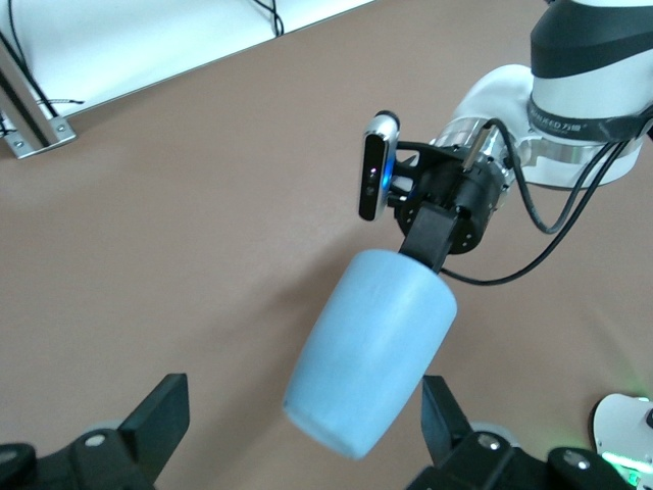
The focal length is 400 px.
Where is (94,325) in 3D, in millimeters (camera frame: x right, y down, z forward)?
(-320, 103, 534)

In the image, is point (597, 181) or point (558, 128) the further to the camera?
point (597, 181)

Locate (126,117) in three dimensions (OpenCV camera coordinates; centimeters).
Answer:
(-32.5, -21.0, 62.7)

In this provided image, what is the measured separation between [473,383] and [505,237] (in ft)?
0.98

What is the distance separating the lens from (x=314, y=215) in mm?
681

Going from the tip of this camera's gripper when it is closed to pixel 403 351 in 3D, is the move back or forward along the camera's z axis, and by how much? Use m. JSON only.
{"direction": "forward", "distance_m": 0.019}

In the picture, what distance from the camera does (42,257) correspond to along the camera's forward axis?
1.760 feet

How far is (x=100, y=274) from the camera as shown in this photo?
554 millimetres

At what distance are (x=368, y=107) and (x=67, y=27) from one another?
20.07 inches

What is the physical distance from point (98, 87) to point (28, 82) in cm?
9.0

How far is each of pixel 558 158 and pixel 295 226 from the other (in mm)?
413

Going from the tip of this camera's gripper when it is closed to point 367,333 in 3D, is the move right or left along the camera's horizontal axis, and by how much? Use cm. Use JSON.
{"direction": "right", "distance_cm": 2.8}

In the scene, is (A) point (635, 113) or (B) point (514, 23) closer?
(A) point (635, 113)

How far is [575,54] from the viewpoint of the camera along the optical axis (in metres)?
0.27

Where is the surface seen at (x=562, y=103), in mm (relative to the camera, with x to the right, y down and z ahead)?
(176, -110, 297)

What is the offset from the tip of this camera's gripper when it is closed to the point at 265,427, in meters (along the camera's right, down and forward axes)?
(-0.081, 0.193, 0.401)

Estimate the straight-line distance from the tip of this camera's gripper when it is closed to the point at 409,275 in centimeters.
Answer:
7.7

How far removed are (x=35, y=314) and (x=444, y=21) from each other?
3.260ft

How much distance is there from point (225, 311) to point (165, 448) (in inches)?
18.64

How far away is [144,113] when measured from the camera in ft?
2.09

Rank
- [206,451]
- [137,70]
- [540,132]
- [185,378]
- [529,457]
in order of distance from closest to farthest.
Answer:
[529,457] < [185,378] < [540,132] < [206,451] < [137,70]

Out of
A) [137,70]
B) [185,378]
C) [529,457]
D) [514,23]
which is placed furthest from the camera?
[514,23]

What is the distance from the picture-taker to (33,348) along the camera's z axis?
0.51 meters

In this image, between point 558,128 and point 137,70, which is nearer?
point 558,128

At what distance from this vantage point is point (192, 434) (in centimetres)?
53.4

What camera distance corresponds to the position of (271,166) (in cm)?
68.2

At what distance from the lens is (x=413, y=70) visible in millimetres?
850
